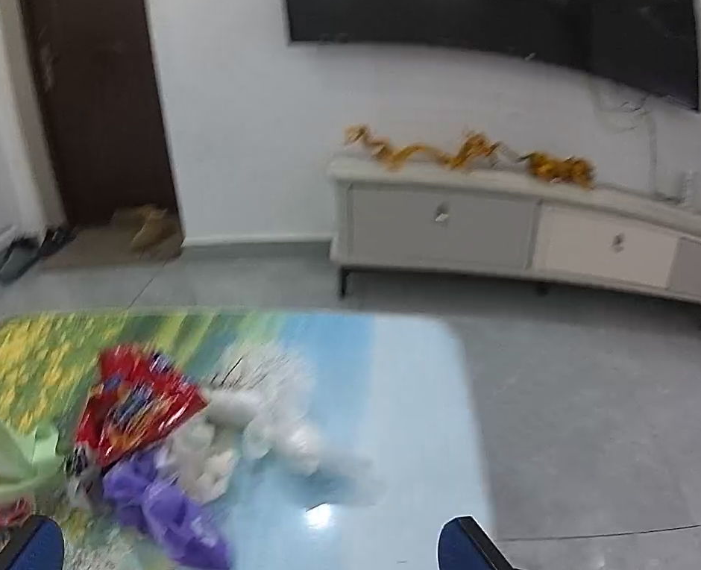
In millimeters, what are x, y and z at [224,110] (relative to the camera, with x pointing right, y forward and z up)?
(-405, 1511, 634)

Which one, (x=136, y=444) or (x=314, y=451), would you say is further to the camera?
(x=314, y=451)

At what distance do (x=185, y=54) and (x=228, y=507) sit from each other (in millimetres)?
1580

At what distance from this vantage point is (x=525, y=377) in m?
1.149

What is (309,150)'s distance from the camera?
157.4 cm

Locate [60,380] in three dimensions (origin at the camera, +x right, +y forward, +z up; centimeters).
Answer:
(-28.2, 37.8, -8.5)

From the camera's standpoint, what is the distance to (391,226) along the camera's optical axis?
4.519ft

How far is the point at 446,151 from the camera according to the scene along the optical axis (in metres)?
1.557

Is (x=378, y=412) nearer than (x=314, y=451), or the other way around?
(x=314, y=451)

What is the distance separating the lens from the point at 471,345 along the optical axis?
1271 mm

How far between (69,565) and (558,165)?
1611mm

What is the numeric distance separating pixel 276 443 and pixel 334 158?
4.583 ft

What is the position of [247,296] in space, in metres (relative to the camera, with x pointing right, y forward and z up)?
(-0.345, 1.520, -0.036)

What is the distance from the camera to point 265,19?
135.7cm

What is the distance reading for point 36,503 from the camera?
9.57 inches

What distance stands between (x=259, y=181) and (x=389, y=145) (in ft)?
1.630

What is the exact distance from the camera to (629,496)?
802 mm

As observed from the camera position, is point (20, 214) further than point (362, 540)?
Yes

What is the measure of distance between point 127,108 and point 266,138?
3.354 ft

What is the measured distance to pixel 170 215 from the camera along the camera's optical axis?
7.064ft

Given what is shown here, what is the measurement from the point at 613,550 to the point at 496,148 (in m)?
1.211

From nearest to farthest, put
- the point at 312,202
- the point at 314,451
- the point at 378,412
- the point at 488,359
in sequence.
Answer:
the point at 314,451
the point at 378,412
the point at 488,359
the point at 312,202

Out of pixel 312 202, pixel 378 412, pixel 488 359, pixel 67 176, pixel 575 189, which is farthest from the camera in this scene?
pixel 67 176
